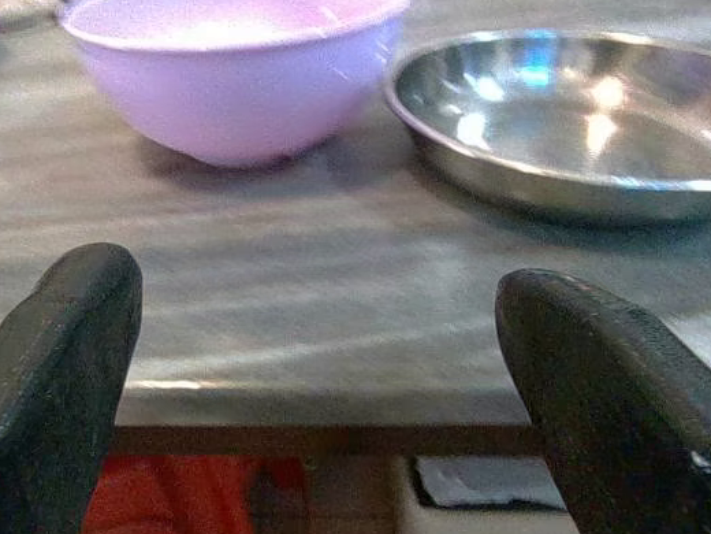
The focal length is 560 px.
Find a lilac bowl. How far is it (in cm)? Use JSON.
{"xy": [237, 54], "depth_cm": 17.9}
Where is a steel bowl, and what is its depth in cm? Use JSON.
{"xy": [564, 117], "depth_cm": 24.9}
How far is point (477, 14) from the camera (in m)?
0.423
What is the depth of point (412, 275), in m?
0.181
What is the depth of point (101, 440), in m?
0.080
